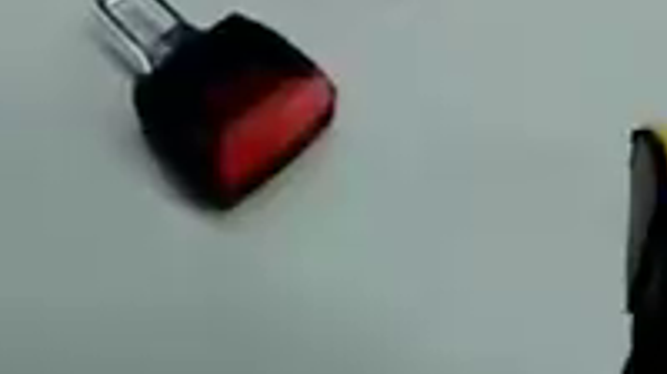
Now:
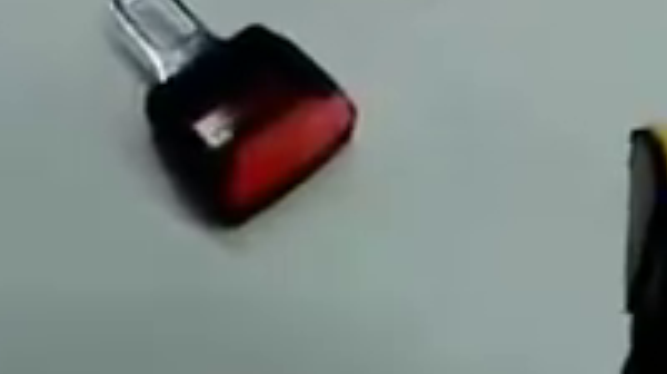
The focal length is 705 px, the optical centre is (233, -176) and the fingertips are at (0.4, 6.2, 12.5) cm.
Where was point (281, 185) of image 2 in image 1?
[268, 167]
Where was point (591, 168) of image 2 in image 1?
[569, 144]
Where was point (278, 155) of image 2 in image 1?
[263, 137]
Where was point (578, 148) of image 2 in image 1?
[554, 125]
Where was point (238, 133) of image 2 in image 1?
[222, 118]
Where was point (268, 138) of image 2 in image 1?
[252, 121]
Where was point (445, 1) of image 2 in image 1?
out of view
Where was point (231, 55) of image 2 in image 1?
[212, 44]
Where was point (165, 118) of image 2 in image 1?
[151, 109]
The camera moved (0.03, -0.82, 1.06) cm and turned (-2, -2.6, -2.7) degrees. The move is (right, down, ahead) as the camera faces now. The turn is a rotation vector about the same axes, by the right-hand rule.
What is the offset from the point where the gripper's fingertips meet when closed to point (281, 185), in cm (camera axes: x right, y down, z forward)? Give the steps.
Same point in image 1: (268, 167)
Lens distortion: too large to triangulate
Estimated depth ≈ 18.2 cm
Right of the camera ≈ 1.4 cm
Down from the camera ≈ 10.3 cm
From the fingertips = (right, down, depth) − fingertips = (1.4, 10.3, 18.2) − (0.4, 6.2, 12.5) = (1.0, 4.1, 5.7) cm
If I closed now, would that point be between the fingertips? no
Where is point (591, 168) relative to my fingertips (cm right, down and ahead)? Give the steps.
Same point in image 1: (569, 144)
Lens distortion: too large to triangulate
Estimated depth ≈ 19.2 cm
Right of the camera ≈ 11.9 cm
Down from the camera ≈ 11.4 cm
From the fingertips = (right, down, depth) − fingertips = (11.9, 11.4, 19.2) − (0.4, 6.2, 12.5) = (11.5, 5.2, 6.7) cm
If I closed now, would that point be between the fingertips? no
